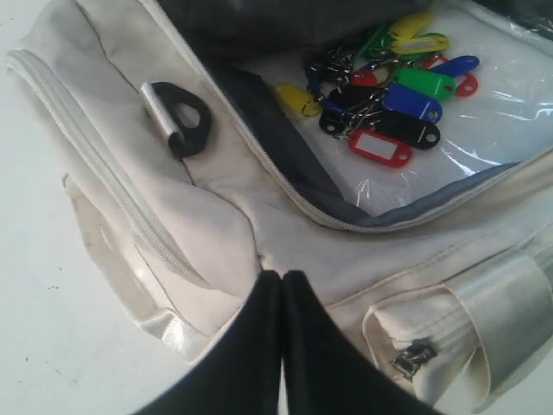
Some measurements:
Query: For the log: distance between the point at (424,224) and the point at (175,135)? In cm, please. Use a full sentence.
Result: Measured in 3D, the distance from the point at (424,224) to the point at (175,135) is 13.9 cm.
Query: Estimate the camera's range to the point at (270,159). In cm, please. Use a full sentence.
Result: From where the picture was taken, the point at (270,159) is about 21.8 cm away.
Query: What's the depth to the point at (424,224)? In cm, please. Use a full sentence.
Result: The point at (424,224) sits 23.1 cm from the camera.
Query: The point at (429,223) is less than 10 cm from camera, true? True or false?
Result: False
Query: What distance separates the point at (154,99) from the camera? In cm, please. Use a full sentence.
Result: The distance from the camera to the point at (154,99) is 21.2 cm.
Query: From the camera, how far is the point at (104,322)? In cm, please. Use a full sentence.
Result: The z-distance from the camera to the point at (104,322) is 33.0 cm.
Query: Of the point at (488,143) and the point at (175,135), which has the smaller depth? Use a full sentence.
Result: Of the point at (488,143) and the point at (175,135), nearest the camera position is the point at (175,135).
